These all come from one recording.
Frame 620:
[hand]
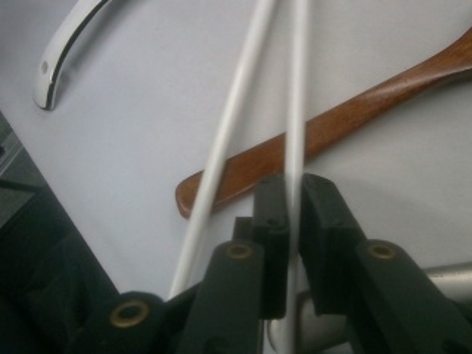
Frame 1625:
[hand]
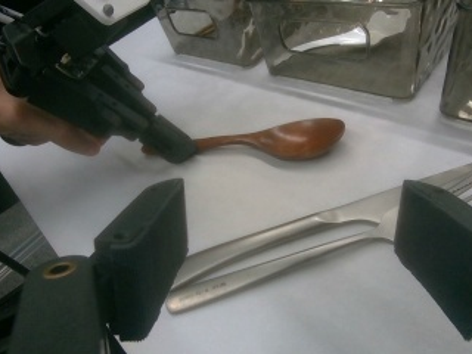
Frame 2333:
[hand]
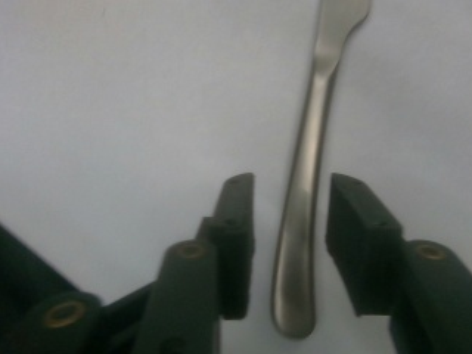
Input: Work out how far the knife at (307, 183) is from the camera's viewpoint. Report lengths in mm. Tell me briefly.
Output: 134 mm, roughly.
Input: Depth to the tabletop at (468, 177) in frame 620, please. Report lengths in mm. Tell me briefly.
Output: 94 mm or so.
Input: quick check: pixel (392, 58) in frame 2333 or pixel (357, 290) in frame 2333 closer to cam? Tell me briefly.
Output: Going with pixel (357, 290) in frame 2333.
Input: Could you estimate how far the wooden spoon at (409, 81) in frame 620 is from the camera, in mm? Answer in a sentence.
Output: It's 96 mm away.
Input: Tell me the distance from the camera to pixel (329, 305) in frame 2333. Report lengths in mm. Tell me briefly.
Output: Depth: 130 mm.
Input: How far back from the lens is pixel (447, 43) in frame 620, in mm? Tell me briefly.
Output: Roughly 105 mm.
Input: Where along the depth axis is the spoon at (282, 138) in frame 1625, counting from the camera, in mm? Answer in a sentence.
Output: The depth is 239 mm.
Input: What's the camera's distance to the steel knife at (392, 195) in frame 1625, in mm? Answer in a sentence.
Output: The depth is 192 mm.
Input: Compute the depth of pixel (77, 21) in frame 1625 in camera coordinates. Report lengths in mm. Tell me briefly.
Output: Maybe 198 mm.
